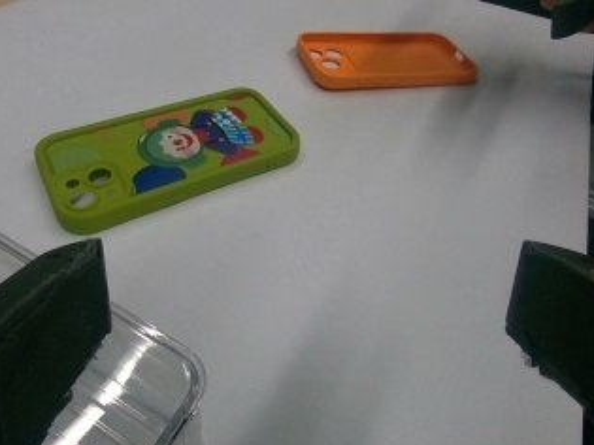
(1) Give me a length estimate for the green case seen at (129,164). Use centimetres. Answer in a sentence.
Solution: Measured along its longest side, the green case seen at (129,164) is about 15.0 centimetres.
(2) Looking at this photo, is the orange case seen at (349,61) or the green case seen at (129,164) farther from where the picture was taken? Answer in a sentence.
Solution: In terms of distance to the camera, between the orange case seen at (349,61) and the green case seen at (129,164) the larger belongs to the orange case.
